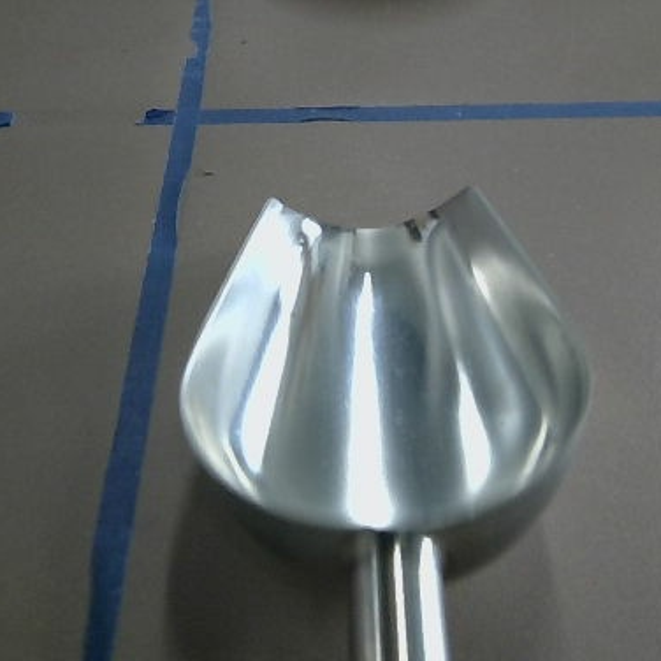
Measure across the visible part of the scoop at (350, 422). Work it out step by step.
True size ≈ 10.2 cm
Edge pixels: (193, 350), (538, 508)
Size in the image = sqrt((538 - 193)^2 + (508 - 350)^2) = 379 px
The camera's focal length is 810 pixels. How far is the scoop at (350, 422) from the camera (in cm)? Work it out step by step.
Depth = focal length * true size / size in the image = 810 * 10.2 / 379 = 21.8 cm
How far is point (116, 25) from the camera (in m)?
0.390
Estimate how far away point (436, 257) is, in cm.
24.7
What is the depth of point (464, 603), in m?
0.201
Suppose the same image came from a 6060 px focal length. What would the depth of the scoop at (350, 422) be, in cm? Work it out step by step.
Depth = focal length * true size / size in the image = 6060 * 10.2 / 379 = 163.1 cm
